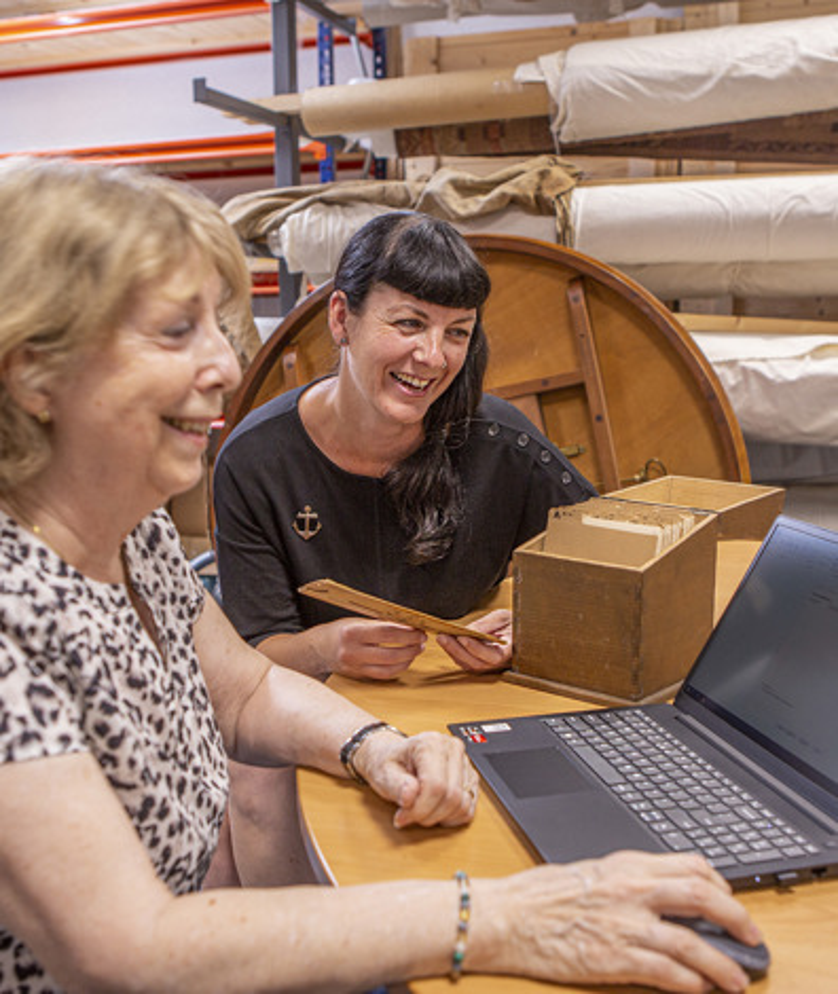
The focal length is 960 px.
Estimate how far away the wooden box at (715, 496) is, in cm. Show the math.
Opposite edges: (605, 494), (780, 514)
True span ≈ 34.5 cm
Span in the image = sqrt((780 - 605)^2 + (514 - 494)^2) = 176 px
Depth = focal length * true span / span in the image = 960 * 34.5 / 176 = 188.2 cm
